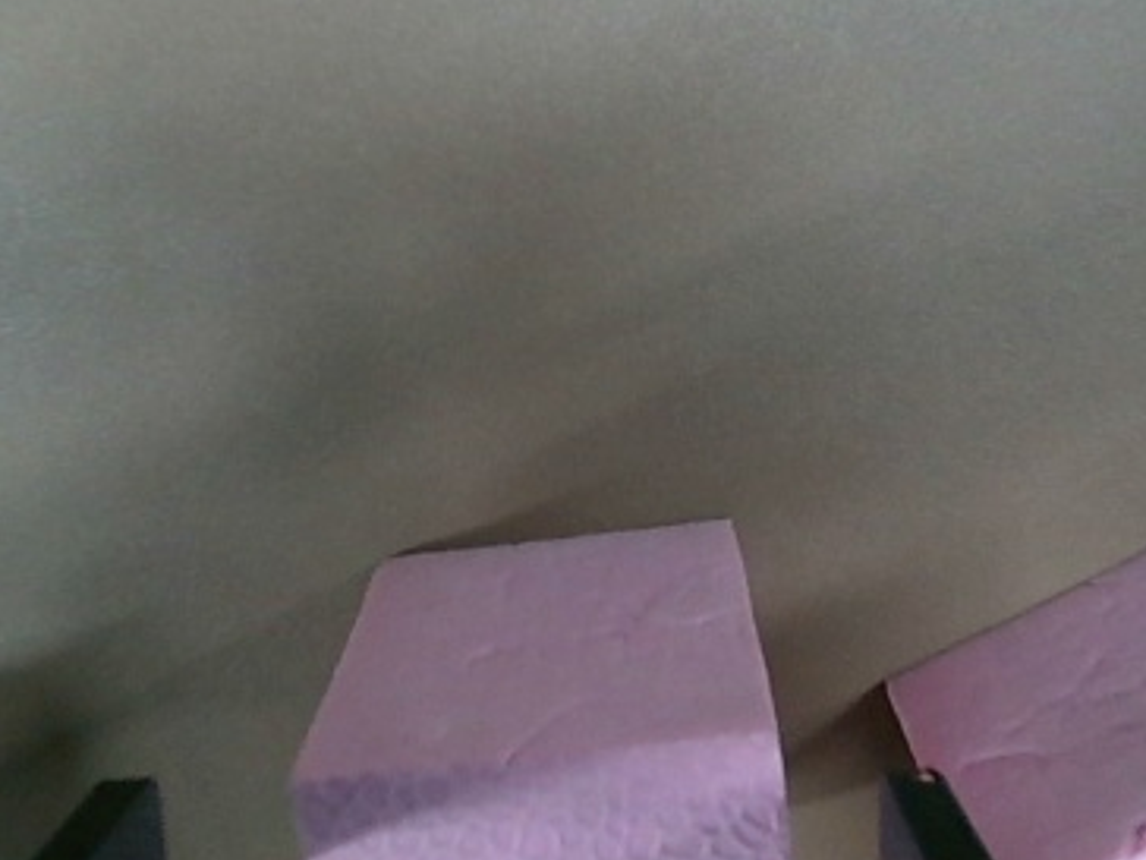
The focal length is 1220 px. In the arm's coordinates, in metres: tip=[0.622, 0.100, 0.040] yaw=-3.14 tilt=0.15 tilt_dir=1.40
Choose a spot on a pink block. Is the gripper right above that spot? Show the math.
Pink block: at (539, 789)
Going straight down, the gripper lands at: (525, 789)
Offset right in the picture: about 0.004 m
Offset up in the picture: about 0.014 m
Picture right, in the arm's axes = (cos(yaw), sin(yaw)) = (cos(-3.14), sin(-3.14)) = (-1.000, -0.002)
Picture up, in the arm's axes = (-sin(yaw), cos(yaw)) = (0.002, -1.000)
Move = offset right * picture right + offset up * picture up = 0.004 * (-1.000, -0.002) + 0.014 * (0.002, -1.000) = (-0.004, -0.014) m
Target = tip + move = (0.622, 0.100) + (-0.004, -0.014) = (0.618, 0.086) m
Distance to move = sqrt((-0.004)^2 + (-0.014)^2) = 0.015 m
Lined up (within 0.02 m)? 0.015 < 0.02, so yes
